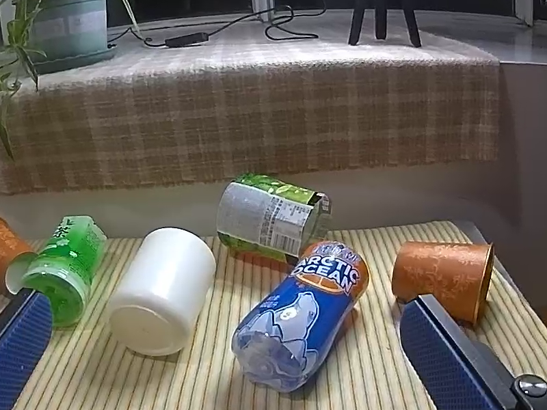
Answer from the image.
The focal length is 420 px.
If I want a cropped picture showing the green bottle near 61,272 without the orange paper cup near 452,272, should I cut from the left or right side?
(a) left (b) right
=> b
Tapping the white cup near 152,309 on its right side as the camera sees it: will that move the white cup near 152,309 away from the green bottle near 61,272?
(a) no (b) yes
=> a
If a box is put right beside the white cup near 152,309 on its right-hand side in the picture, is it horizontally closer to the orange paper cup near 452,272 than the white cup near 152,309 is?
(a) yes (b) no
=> a
